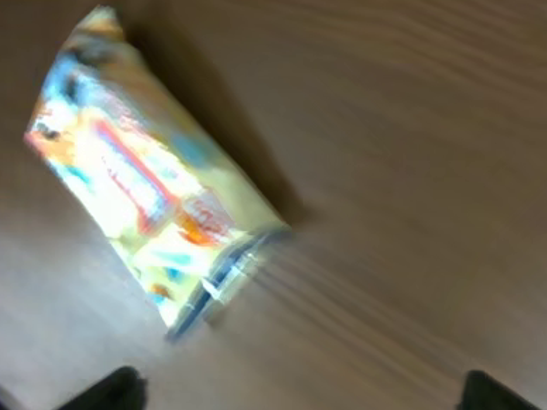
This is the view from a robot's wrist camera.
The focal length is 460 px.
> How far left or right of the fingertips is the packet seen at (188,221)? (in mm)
73 millimetres left
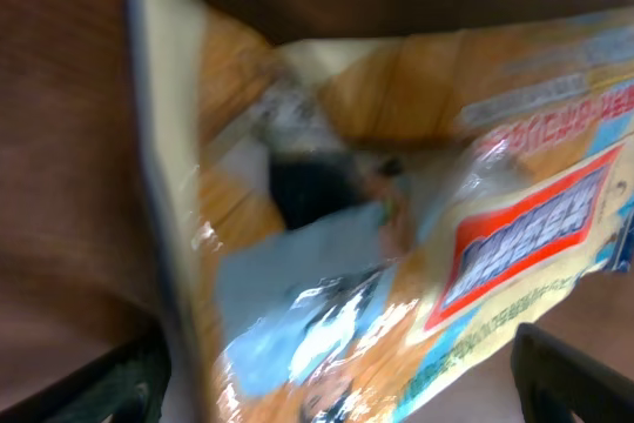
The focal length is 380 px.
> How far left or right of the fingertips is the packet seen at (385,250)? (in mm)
9 millimetres right
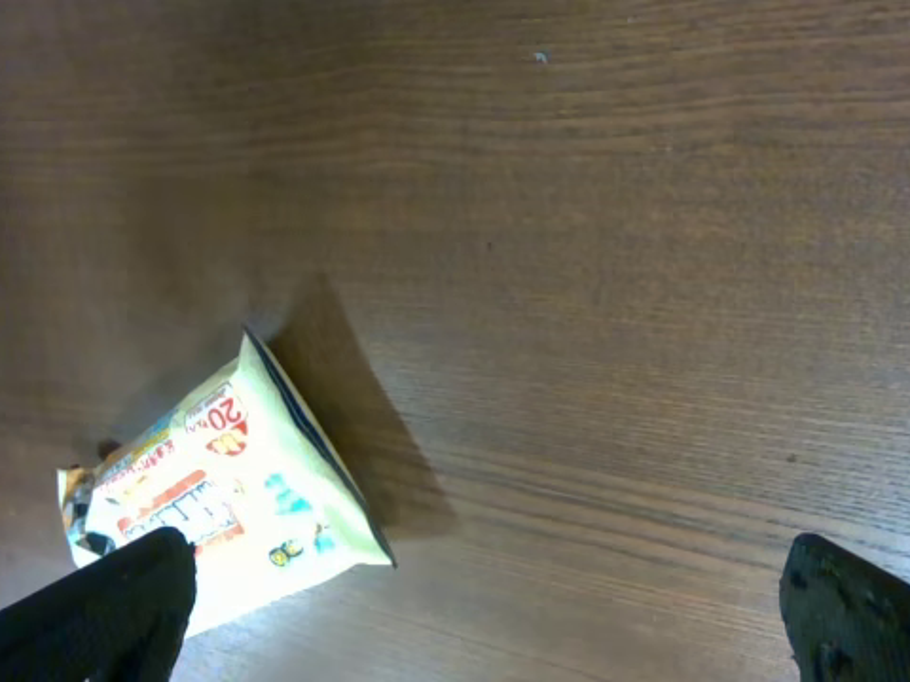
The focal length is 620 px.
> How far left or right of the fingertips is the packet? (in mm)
128 millimetres left
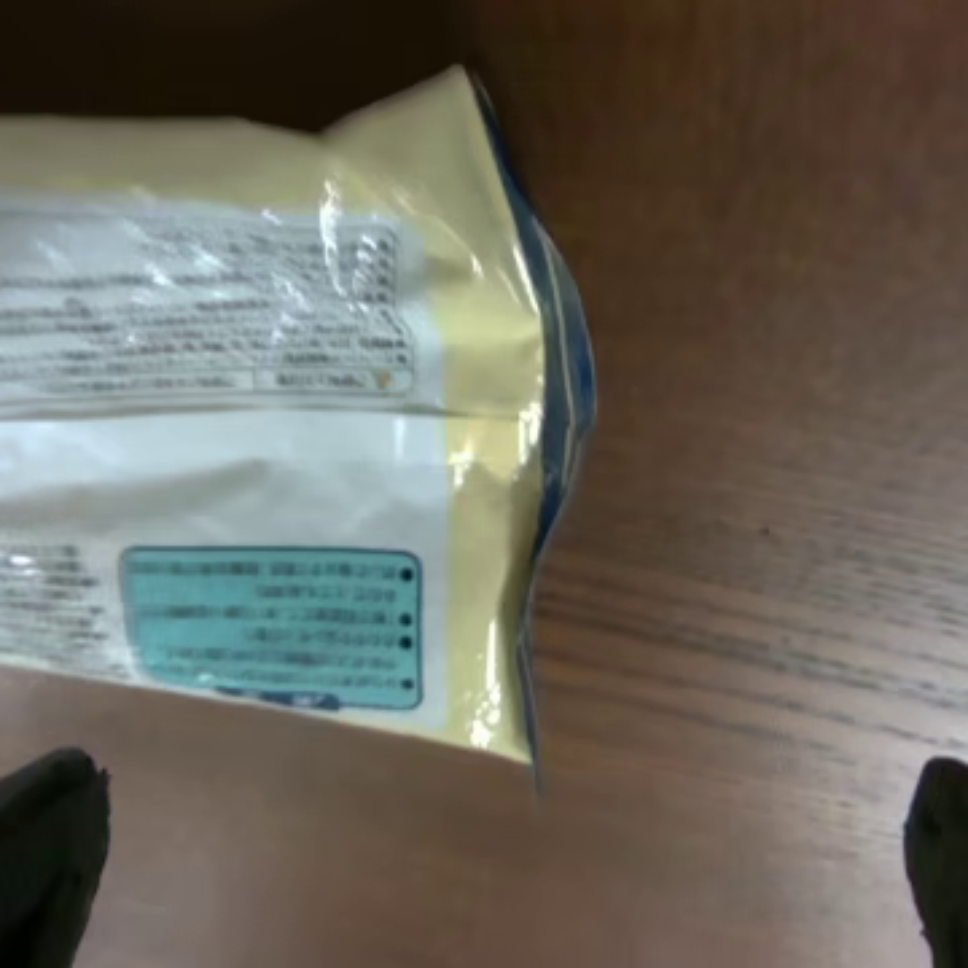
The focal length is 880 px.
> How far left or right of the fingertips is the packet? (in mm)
66 millimetres left
